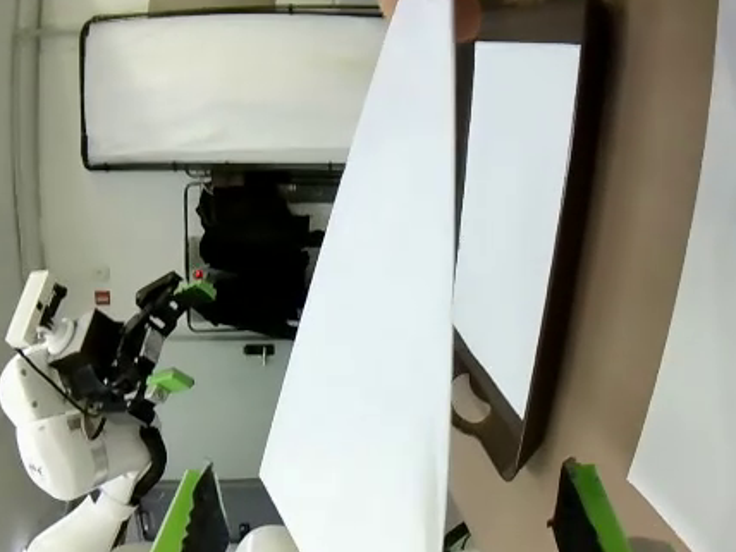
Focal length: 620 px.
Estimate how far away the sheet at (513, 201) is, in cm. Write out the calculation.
Real span ~ 30.4 cm
Edge pixels: (497, 387), (528, 43)
Apparent span = sqrt((528 - 497)**2 + (387 - 43)**2) = 345 px
Depth = focal length * real span / apparent span = 620 * 30.4 / 345 = 54.6 cm
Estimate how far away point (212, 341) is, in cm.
464.8
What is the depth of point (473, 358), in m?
0.618
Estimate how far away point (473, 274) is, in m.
0.614
